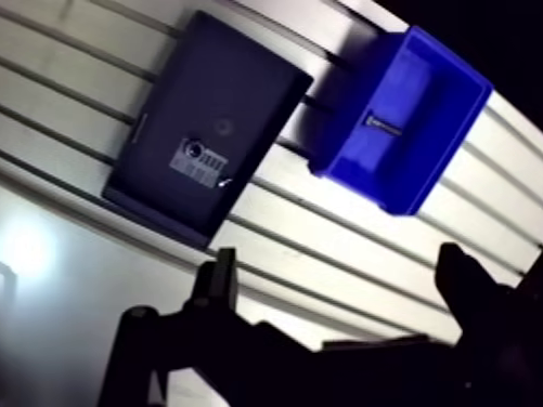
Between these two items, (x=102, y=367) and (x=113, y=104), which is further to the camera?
(x=102, y=367)

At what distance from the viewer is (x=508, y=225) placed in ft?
1.609

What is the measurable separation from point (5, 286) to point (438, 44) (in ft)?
1.859

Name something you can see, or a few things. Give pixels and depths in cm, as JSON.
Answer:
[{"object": "dark rectangular tray", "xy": [230, 86], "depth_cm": 39.3}, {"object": "blue bin", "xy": [451, 146], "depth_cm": 36.5}]

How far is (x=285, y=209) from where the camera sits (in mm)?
453

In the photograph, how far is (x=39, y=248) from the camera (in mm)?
439

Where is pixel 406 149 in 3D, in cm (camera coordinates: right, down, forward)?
(14.5, -5.7, 42.7)

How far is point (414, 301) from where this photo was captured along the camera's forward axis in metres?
0.519

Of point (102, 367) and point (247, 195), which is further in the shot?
point (102, 367)

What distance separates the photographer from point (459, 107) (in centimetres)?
37.0

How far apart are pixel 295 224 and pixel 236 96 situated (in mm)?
155

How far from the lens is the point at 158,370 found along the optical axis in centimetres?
10.7

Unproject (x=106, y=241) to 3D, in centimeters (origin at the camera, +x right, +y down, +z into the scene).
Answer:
(-18.5, 4.3, 44.0)

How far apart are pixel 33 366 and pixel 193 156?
0.414m

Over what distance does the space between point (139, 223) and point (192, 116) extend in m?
0.137

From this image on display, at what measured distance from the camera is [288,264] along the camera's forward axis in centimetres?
48.1

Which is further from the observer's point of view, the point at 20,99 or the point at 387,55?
the point at 20,99

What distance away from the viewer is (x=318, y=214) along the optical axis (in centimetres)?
46.0
